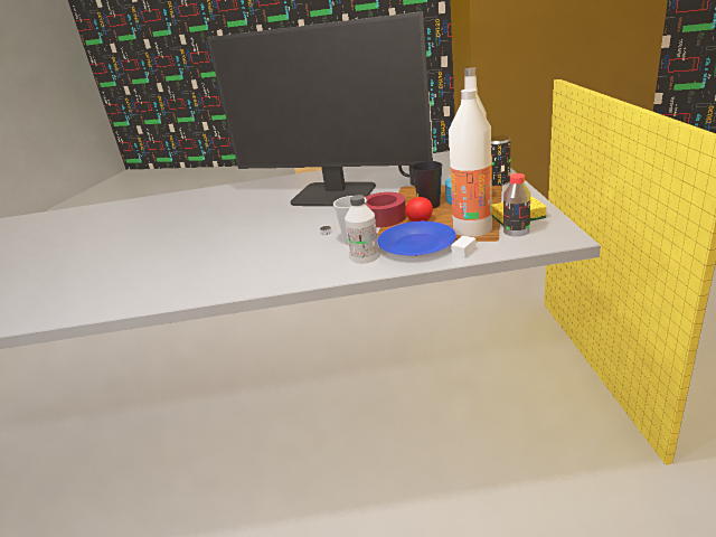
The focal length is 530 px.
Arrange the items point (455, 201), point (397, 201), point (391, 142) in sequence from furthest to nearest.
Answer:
point (391, 142) > point (397, 201) > point (455, 201)

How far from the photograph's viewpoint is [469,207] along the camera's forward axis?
1.166 m

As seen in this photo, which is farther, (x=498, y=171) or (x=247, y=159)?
(x=247, y=159)

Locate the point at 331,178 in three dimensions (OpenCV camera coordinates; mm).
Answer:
(-76, -260, 1535)

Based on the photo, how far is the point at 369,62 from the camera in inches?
52.35

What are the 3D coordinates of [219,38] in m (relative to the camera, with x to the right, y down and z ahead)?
(-0.370, -0.616, 1.427)

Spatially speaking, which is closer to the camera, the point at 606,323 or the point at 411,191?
the point at 411,191

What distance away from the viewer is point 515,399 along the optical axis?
5.518ft

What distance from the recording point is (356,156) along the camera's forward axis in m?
1.465

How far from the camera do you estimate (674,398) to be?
131.8 cm

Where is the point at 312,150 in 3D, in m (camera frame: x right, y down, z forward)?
(-0.128, -0.332, 1.499)

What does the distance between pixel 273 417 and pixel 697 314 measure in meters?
1.240

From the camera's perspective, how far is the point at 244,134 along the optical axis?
154.6 centimetres

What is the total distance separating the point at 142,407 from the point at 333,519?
0.869 metres

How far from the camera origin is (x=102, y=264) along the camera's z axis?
1325 millimetres

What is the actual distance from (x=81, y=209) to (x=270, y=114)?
74.2cm

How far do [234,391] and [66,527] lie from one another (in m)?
0.626

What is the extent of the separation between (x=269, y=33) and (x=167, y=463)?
4.212 feet

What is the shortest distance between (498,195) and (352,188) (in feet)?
1.366

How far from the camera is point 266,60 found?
1.415m

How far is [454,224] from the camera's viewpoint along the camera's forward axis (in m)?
1.217

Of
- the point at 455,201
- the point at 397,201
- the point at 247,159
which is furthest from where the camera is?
the point at 247,159

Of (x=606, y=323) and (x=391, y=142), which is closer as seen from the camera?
(x=391, y=142)
